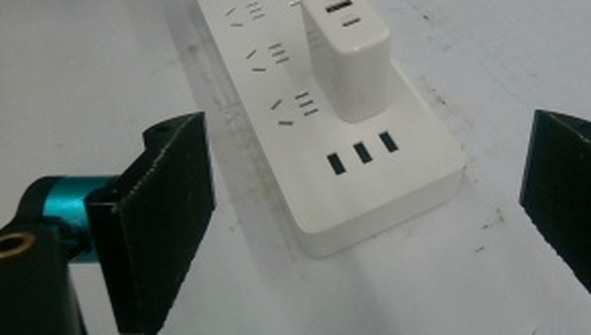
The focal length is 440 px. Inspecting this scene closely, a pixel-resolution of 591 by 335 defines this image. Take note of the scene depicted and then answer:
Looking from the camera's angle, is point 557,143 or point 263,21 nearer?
point 557,143

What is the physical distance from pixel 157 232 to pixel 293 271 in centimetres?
13.3

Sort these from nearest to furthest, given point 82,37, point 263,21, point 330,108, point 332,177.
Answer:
point 332,177, point 330,108, point 263,21, point 82,37

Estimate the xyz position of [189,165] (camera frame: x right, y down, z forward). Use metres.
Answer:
(-0.024, 0.000, 0.105)

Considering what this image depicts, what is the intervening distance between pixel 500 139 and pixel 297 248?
0.417 ft

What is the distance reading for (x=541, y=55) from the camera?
10.37 inches

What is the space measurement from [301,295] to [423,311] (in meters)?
0.056

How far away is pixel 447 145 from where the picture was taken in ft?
0.666

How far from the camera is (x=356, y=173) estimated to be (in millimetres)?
202

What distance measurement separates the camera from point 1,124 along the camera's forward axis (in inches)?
11.53

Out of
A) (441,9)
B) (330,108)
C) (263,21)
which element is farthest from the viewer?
(441,9)

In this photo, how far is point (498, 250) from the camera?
20.4cm

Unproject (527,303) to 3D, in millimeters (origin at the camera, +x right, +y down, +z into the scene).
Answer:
(104, 61, 189)

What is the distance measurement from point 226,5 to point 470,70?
0.158 metres

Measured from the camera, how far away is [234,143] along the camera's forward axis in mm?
259

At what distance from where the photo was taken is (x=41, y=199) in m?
0.085

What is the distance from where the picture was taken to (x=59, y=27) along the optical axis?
1.110ft

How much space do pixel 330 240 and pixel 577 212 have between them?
0.121 metres

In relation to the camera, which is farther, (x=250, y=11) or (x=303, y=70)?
(x=250, y=11)

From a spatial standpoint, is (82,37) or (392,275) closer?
(392,275)

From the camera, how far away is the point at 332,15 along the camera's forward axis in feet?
0.629

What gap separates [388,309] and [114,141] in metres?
0.186

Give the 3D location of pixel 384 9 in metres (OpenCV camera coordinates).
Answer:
(0.063, -0.112, 0.305)
